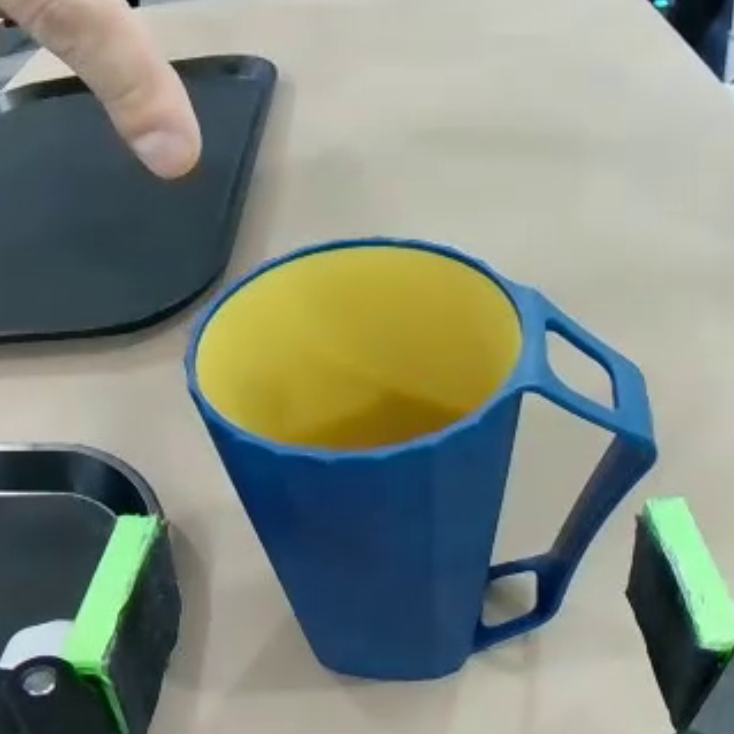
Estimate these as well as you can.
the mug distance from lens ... 16 cm
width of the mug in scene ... 9 cm
